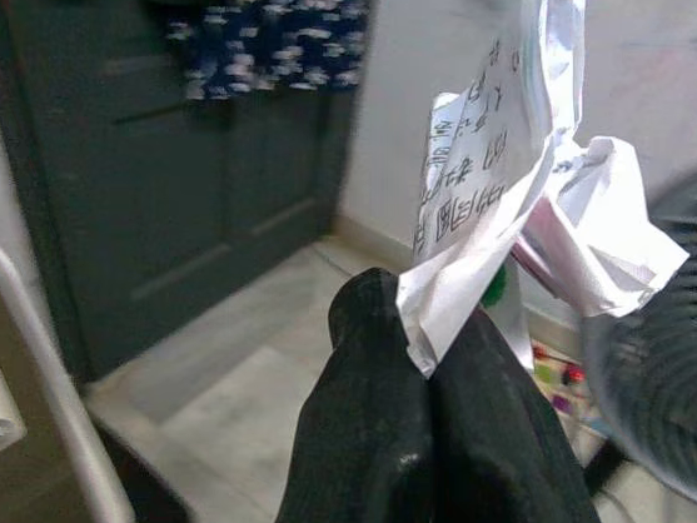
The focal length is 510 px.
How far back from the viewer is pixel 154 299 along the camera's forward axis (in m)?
1.001

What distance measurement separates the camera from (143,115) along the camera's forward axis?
81.6cm

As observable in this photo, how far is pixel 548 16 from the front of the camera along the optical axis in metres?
0.076

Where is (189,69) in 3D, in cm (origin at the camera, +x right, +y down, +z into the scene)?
(-24.4, -29.5, 79.2)

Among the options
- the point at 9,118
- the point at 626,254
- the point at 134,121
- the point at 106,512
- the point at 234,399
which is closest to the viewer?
the point at 626,254

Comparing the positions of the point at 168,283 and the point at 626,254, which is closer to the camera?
the point at 626,254

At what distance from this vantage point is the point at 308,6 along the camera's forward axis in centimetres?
88.4

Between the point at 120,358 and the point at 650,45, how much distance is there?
3.764 ft

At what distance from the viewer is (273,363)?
3.491 feet

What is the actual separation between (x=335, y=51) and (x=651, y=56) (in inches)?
22.63

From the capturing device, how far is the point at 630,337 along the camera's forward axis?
0.336 meters

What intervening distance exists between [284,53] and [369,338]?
0.940 meters

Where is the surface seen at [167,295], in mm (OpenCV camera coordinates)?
(-361, 69, 1022)

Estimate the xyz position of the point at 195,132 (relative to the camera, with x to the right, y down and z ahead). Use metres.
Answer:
(-0.268, -0.227, 0.905)

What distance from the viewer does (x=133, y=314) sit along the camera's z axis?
0.971 m

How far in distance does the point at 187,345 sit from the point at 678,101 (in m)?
1.062

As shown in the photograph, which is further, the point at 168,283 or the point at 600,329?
the point at 168,283

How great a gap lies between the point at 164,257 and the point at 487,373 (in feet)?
3.219

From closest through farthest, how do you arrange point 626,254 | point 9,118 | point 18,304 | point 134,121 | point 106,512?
1. point 626,254
2. point 18,304
3. point 106,512
4. point 9,118
5. point 134,121

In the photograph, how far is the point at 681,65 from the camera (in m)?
0.882

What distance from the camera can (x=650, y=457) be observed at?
349 mm

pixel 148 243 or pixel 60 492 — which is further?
pixel 148 243

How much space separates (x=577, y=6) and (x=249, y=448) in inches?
36.65
